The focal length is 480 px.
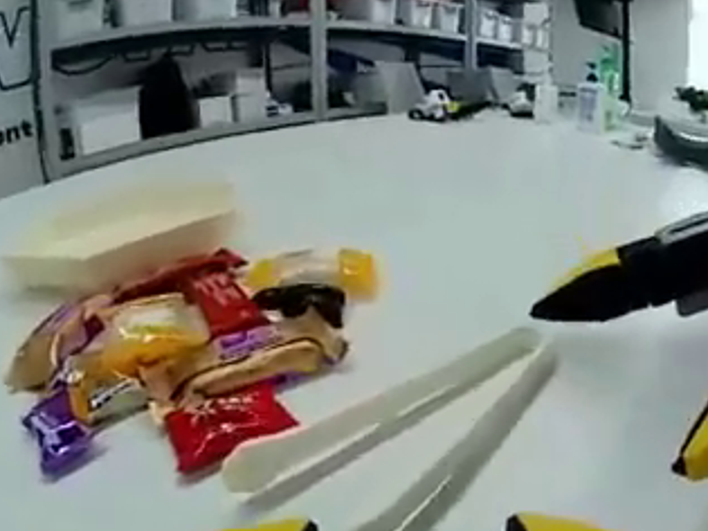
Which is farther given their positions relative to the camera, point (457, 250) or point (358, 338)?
point (457, 250)

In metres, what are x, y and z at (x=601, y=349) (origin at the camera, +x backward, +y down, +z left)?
(-0.198, 0.038, -0.115)

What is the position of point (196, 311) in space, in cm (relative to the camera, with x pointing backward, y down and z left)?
(-23.2, 2.2, 8.0)

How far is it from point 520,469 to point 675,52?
17.680 feet

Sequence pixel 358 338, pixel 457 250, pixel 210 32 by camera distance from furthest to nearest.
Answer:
pixel 210 32 → pixel 457 250 → pixel 358 338

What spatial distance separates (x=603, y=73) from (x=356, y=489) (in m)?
1.385

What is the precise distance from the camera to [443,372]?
18.2cm

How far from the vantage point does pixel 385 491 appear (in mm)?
135

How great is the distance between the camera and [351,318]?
24.2cm

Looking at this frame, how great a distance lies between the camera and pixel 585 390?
0.563 ft

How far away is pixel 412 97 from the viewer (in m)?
2.675

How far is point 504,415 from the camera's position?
16.2 cm

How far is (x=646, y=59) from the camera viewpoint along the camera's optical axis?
13.144 ft

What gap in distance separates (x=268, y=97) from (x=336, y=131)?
1.714m

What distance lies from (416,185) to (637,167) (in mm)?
422

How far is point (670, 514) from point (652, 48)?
5425 millimetres

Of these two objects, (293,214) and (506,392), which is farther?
(293,214)

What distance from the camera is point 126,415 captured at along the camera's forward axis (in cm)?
17.3

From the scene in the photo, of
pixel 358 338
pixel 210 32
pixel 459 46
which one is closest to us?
pixel 358 338

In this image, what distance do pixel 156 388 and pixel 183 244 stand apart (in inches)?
5.67

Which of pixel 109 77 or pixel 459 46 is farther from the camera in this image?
pixel 459 46

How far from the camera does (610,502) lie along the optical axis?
0.384ft

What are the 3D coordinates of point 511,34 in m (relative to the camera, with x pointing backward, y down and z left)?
(-3.786, -2.129, -1.350)
